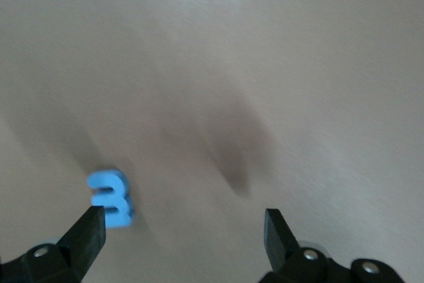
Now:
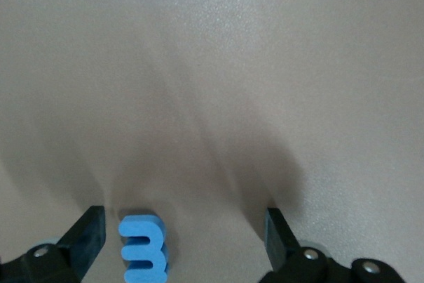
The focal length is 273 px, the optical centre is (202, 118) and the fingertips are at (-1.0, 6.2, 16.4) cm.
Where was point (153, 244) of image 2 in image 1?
[117, 194]
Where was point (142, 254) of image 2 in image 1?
[109, 202]
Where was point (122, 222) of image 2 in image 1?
[90, 176]
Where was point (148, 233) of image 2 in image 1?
[112, 185]
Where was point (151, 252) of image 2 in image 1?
[116, 200]
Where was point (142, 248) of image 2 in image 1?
[108, 197]
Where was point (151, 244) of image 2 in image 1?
[115, 194]
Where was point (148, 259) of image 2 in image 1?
[114, 205]
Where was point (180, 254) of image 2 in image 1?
[142, 201]
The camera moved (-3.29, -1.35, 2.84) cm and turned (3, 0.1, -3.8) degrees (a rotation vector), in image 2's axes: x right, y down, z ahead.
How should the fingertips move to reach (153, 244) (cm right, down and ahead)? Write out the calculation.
Same point in image 1: (117, 194)
Lens distortion: small
Corrected for the turn = (117, 194) rotated by (-3, -0.1, 3.8) degrees = (110, 204)
Parallax in x = 110 - 153 = -43 px
Pixels from centre = 110 - 202 = -92 px
Depth = (focal length * move right - pixels from centre * move ahead) / parallax = (273 * (-3.29) - (-92) * 2.84) / (-43) = (-898.17 - (-261.28)) / (-43) = -636.89 / (-43) = 14.8 cm
Right of the camera = (x - centre x) * depth / focal length = (153 - 202) * 14.8 / 273 = -2.7 cm
Down from the camera = (y - centre y) * depth / focal length = (244 - 118) * 14.8 / 273 = 6.8 cm
Offset = (right, down, depth) - fingertips = (-2.7, 6.8, 14.8) - (-1.0, 6.2, 16.4) = (-1.7, 0.6, -1.6) cm
Between the fingers? yes
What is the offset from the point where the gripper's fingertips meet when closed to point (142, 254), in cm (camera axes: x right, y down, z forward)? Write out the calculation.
Same point in image 1: (109, 202)
Lens distortion: small
Corrected for the turn = (109, 202) rotated by (-3, -0.1, 3.8) degrees = (101, 211)
Parallax in y = 211 - 254 = -43 px
Pixels from centre = 211 - 118 = 93 px
Depth = (focal length * move down - pixels from centre * move ahead) / parallax = (273 * (-1.35) - 93 * 2.84) / (-43) = (-368.55 - 264.12) / (-43) = -632.67 / (-43) = 14.7 cm
Right of the camera = (x - centre x) * depth / focal length = (142 - 202) * 14.7 / 273 = -3.2 cm
Down from the camera = (y - centre y) * depth / focal length = (254 - 118) * 14.7 / 273 = 7.3 cm
Offset = (right, down, depth) - fingertips = (-3.2, 7.3, 14.7) - (-1.0, 6.2, 16.4) = (-2.2, 1.1, -1.7) cm
Between the fingers? maybe
